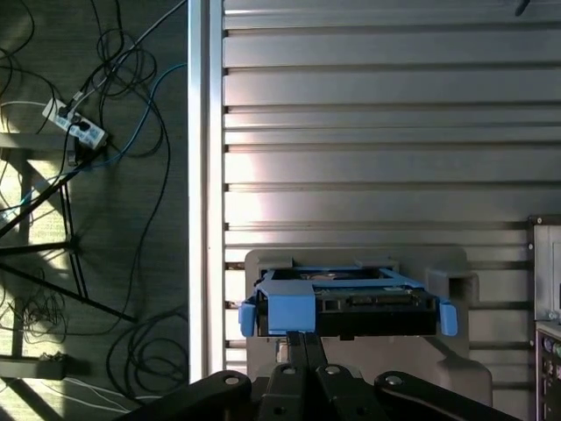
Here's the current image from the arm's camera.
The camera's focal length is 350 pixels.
With the disk located at 359,303 set to zero depth, the spot at 191,247 sits at 0.16 m.
Measured from the camera, the spot at 467,221 is 0.34 m away.
Depth comparison of the spot at 39,210 and the grey holder located at 351,258: the farther is the spot at 39,210.
